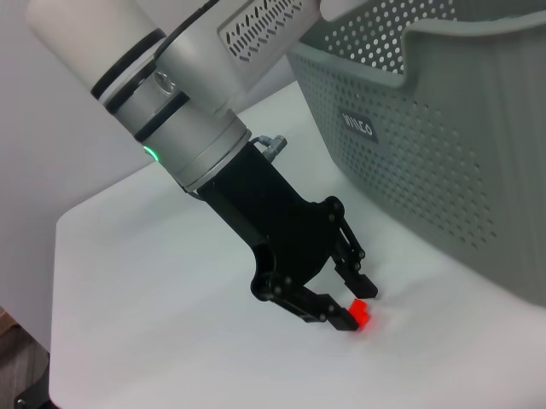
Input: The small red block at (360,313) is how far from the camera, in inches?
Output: Somewhere near 14.6 in.
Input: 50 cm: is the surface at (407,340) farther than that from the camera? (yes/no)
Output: No
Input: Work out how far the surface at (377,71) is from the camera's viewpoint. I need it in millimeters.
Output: That's 315 mm.
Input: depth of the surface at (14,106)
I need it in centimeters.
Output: Looks like 69.4 cm.
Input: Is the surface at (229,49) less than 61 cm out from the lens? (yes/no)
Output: Yes
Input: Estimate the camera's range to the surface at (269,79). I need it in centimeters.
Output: Its depth is about 80.7 cm.
